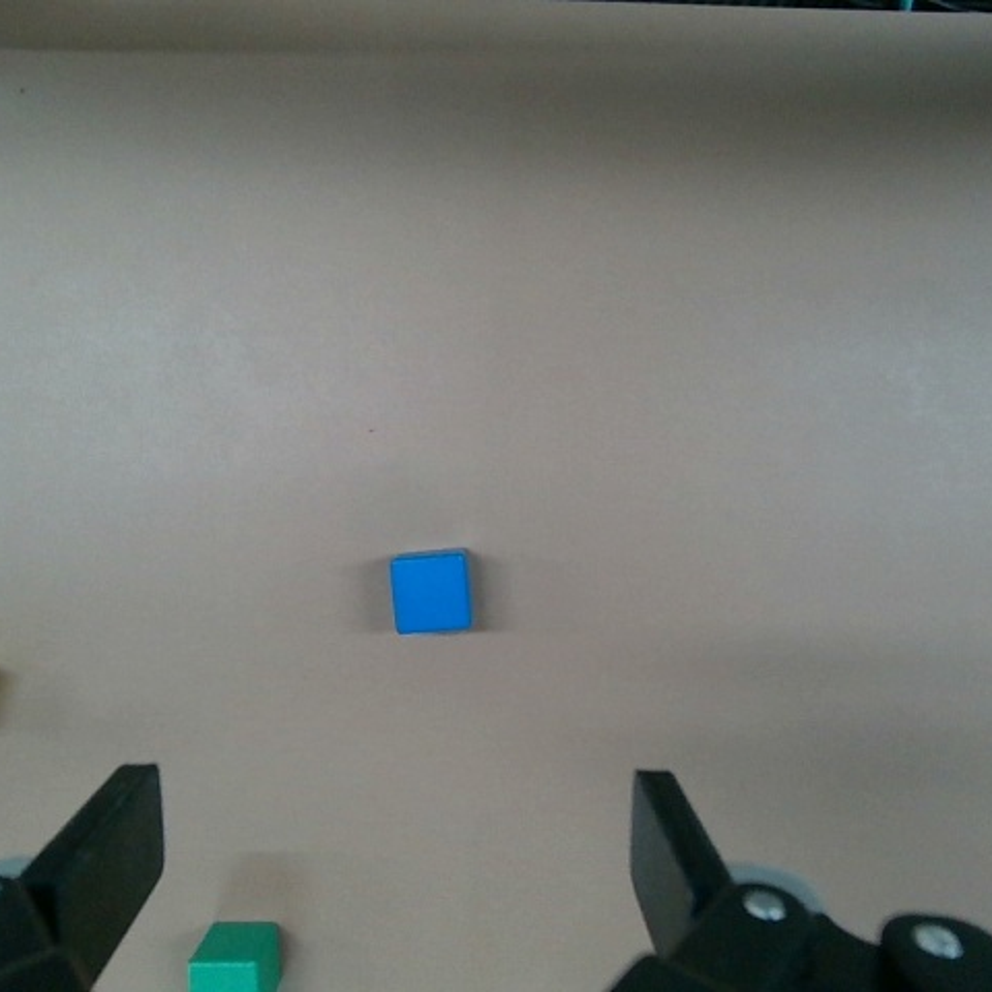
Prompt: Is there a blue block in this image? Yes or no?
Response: Yes

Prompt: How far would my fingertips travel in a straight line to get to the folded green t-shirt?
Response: I can't answer that: there isn't a folded green t-shirt in the photo.

